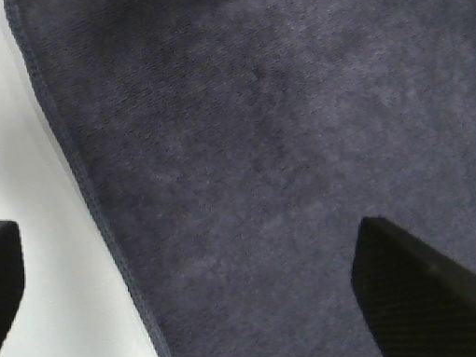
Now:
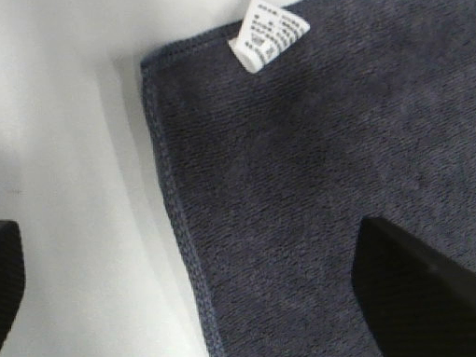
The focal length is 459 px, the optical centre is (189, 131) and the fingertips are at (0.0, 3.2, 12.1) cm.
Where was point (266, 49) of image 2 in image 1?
out of view
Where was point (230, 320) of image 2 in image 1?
[107, 188]
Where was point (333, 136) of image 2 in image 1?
[173, 40]
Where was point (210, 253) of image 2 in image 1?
[82, 135]
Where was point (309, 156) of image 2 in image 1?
[156, 56]
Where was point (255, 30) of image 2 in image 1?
out of view
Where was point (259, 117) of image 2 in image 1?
[100, 23]
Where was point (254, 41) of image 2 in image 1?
out of view
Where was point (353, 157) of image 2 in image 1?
[194, 56]
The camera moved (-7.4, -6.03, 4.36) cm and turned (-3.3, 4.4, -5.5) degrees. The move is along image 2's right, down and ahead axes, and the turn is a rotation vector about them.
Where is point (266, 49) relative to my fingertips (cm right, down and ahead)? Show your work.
In image 1: out of view, so can't triangulate
Depth ≈ 14.4 cm
Right of the camera = (x - centre x) · depth / focal length = (266 - 189) · 14.4 / 459 = 2.4 cm
Down from the camera = (y - centre y) · depth / focal length = (49 - 131) · 14.4 / 459 = -2.6 cm
From the fingertips = (right, down, depth) - fingertips = (2.4, -2.6, 14.4) - (0.0, 3.2, 12.1) = (2.4, -5.8, 2.3) cm
If I closed now, would that point be between the fingertips? no
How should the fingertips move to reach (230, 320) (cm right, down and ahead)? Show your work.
In image 1: (107, 188)
Lens distortion: small
Without the rotation = (107, 188) rotated by (3.3, -4.4, 5.5) degrees = (67, 152)
Shift in y = 152 - 320 = -168 px
Pixels from centre = 152 - 131 = 21 px
Depth = (focal length · move down - pixels from centre · move ahead) / shift = (459 · (-6.03) - 21 · 4.36) / (-168) = (-2767.77 - 91.56) / (-168) = -2859.33 / (-168) = 17.0 cm
Right of the camera = (x - centre x) · depth / focal length = (230 - 189) · 17.0 / 459 = 1.5 cm
Down from the camera = (y - centre y) · depth / focal length = (320 - 131) · 17.0 / 459 = 7.0 cm
From the fingertips = (right, down, depth) - fingertips = (1.5, 7.0, 17.0) - (0.0, 3.2, 12.1) = (1.5, 3.8, 4.9) cm
If I closed now, would that point be between the fingertips? no
